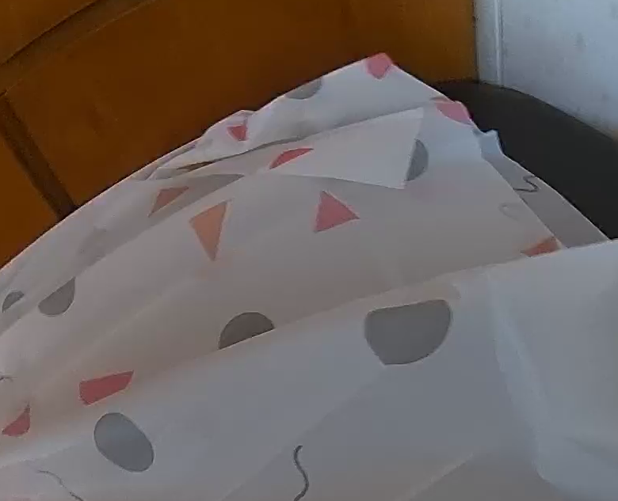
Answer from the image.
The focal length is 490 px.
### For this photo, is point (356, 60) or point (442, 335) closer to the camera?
point (442, 335)

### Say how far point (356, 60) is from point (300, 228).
20.2 cm

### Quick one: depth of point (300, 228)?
28.0 cm

